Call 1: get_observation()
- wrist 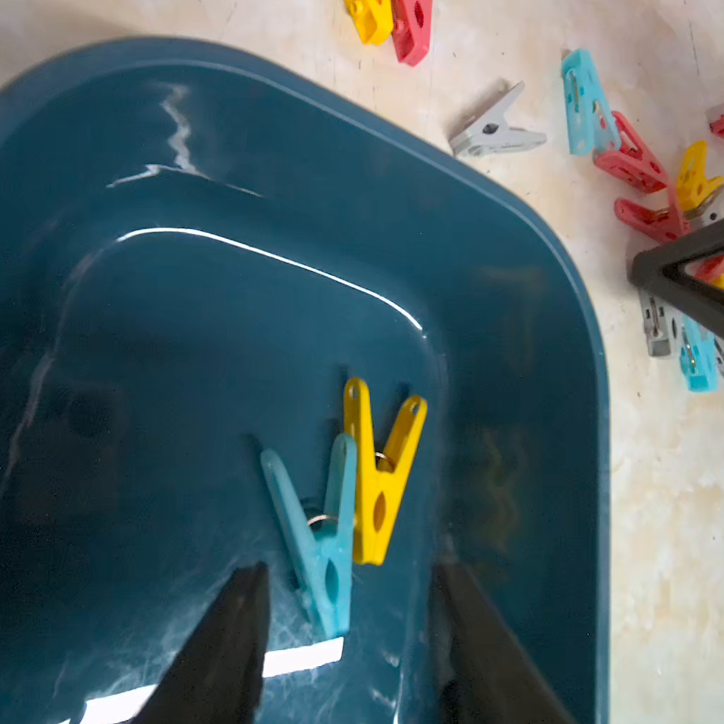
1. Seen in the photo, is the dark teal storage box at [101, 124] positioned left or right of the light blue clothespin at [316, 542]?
Left.
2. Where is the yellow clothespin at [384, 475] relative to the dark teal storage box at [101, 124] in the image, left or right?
Right.
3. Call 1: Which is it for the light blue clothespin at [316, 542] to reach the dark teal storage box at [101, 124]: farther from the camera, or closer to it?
Closer.
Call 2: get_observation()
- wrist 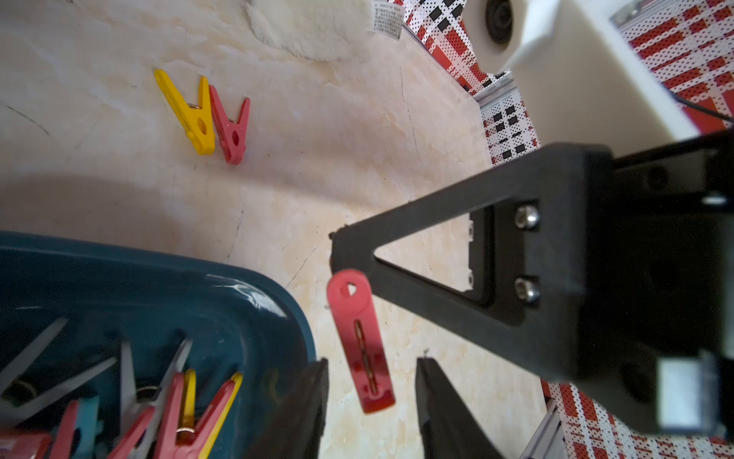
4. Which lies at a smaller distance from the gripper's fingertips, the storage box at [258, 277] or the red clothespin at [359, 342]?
The red clothespin.
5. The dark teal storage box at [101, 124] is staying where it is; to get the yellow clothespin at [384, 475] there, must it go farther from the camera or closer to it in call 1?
Closer.
